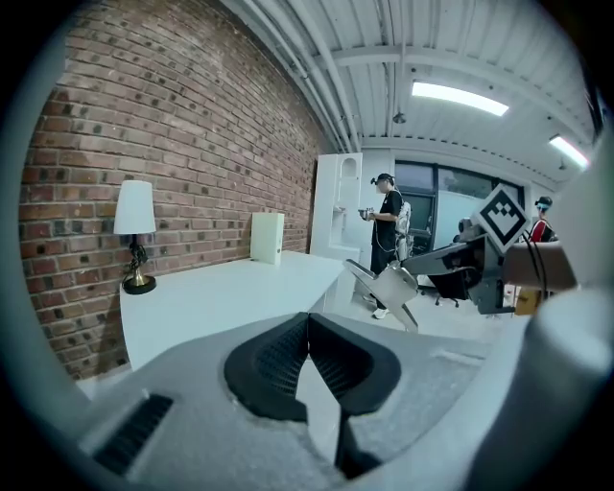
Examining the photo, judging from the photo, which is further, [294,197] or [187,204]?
[294,197]

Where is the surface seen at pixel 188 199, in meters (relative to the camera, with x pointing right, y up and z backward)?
(-0.574, 0.210, -0.568)

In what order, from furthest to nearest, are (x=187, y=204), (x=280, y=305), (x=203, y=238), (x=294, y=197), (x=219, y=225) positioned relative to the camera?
(x=294, y=197), (x=219, y=225), (x=203, y=238), (x=187, y=204), (x=280, y=305)

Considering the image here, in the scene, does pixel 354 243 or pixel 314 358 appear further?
pixel 354 243

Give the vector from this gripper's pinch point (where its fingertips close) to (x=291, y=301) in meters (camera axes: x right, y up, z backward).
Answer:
(-0.067, -0.153, -0.380)

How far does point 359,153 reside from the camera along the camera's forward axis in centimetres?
152.8

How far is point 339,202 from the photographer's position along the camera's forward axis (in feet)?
5.634

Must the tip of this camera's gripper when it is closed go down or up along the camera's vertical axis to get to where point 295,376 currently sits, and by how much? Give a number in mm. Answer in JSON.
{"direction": "down", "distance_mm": 42}

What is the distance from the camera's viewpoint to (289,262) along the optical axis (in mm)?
990

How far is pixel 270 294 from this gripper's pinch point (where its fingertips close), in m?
0.458

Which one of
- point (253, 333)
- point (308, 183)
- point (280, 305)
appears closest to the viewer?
point (253, 333)

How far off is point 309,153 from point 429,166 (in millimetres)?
2667

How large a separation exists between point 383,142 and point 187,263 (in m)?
3.459

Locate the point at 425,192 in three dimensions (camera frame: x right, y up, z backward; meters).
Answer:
(2.386, 1.040, -2.379)

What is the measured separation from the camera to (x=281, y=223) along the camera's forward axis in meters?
0.888

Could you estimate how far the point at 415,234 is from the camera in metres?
2.526

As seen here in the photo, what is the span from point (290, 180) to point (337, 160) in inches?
28.77

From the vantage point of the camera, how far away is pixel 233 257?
0.873m

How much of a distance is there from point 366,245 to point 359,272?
2.488 m

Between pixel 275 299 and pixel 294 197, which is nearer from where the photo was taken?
pixel 275 299

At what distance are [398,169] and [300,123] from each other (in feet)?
7.652

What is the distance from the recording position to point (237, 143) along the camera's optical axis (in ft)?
2.445

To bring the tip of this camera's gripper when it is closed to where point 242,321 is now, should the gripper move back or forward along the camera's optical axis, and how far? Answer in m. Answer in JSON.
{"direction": "forward", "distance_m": 0.239}

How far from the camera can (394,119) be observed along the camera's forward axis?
1.367 meters

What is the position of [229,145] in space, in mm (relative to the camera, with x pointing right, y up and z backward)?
(-462, 583, -702)

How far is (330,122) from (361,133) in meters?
1.070

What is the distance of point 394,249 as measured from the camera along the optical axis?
167.8 cm
